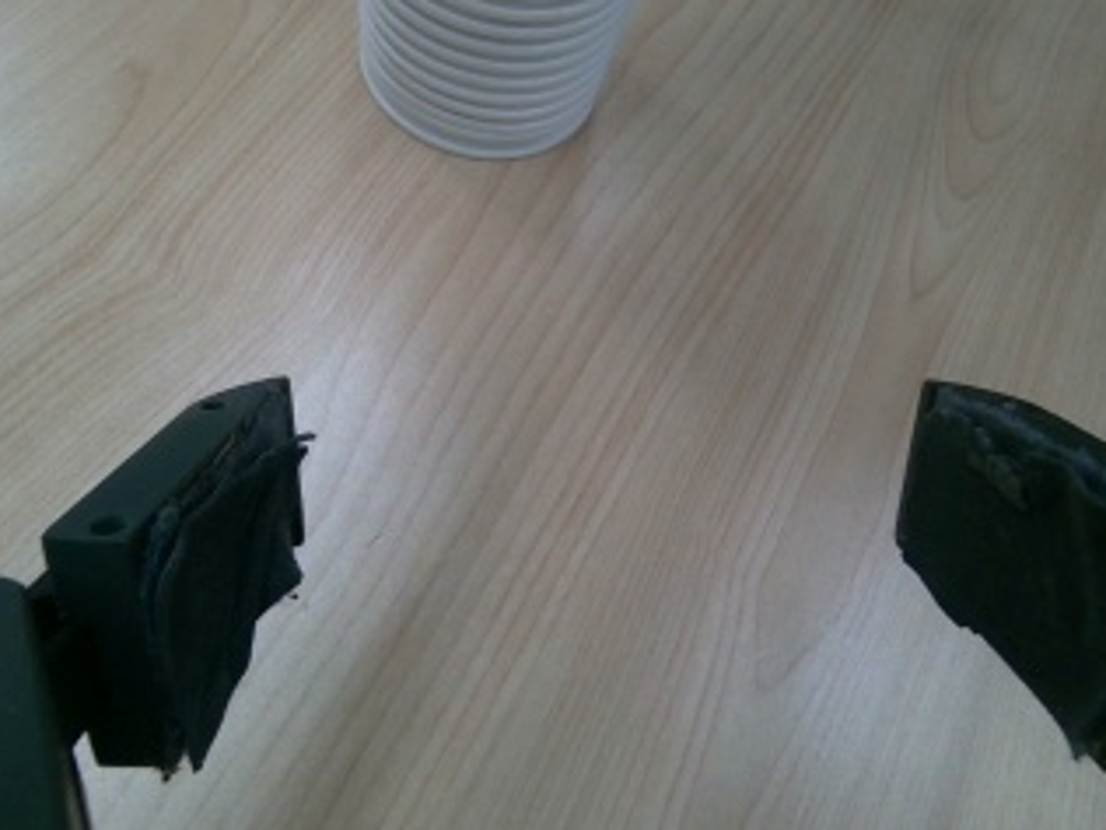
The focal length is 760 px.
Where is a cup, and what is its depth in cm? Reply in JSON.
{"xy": [484, 61], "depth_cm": 18.7}
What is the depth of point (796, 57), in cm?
25.6
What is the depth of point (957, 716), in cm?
18.3
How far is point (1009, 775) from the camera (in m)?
0.180
